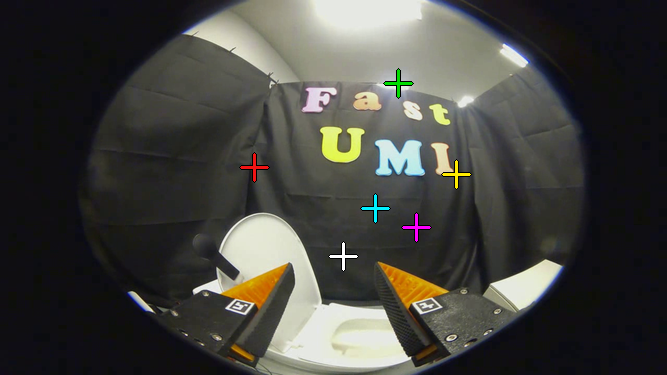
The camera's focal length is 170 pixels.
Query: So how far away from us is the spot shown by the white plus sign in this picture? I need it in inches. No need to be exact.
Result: roughly 43 inches
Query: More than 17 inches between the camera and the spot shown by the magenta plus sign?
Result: yes
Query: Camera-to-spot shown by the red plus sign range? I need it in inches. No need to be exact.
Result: roughly 42 inches
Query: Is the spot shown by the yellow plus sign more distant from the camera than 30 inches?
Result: yes
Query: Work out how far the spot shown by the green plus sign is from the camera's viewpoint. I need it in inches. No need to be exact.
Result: roughly 79 inches
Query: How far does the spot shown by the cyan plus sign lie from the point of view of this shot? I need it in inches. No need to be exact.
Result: roughly 44 inches
